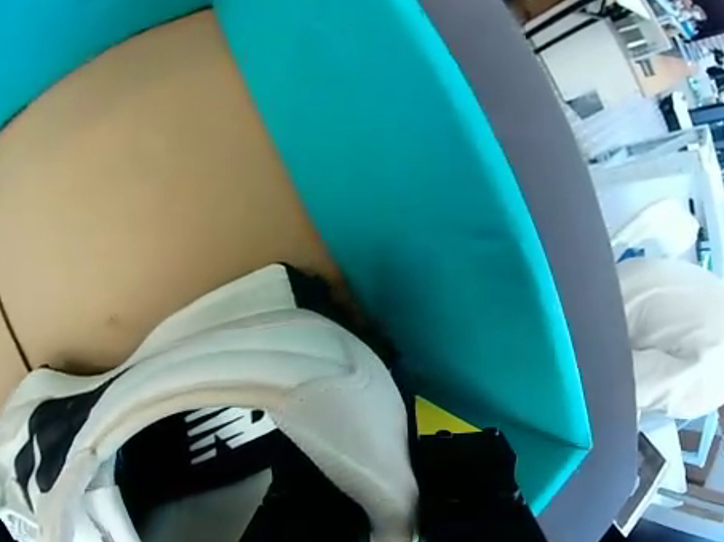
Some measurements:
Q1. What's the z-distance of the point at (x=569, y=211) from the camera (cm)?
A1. 29.5 cm

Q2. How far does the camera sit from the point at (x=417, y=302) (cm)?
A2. 13.5 cm

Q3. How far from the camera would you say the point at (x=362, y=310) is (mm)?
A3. 198 mm

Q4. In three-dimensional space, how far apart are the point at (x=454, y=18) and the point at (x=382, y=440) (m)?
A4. 0.343 m

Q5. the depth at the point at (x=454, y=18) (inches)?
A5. 9.8 in

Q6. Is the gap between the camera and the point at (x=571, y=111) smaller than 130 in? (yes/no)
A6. Yes

